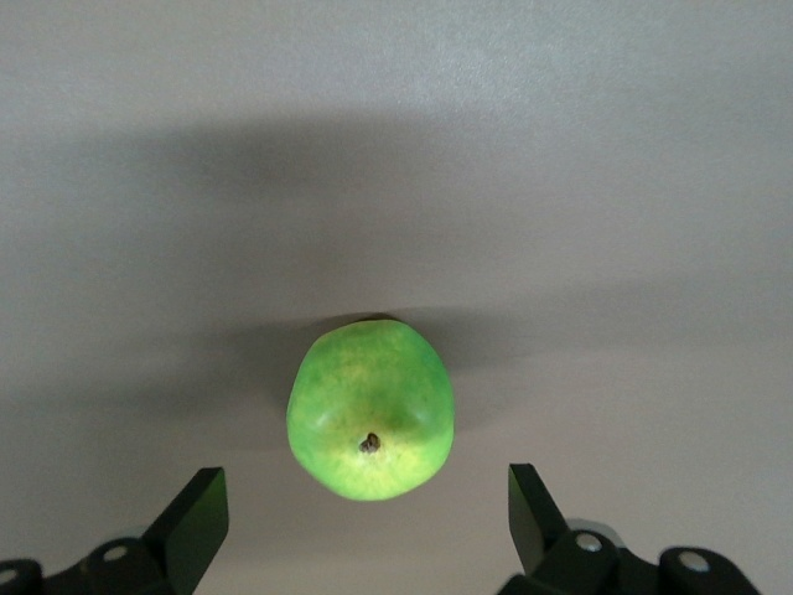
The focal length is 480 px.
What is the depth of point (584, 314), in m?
0.248
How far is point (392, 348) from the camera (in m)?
0.213
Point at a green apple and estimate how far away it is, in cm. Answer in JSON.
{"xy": [369, 414], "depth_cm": 19.5}
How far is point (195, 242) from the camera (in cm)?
22.9
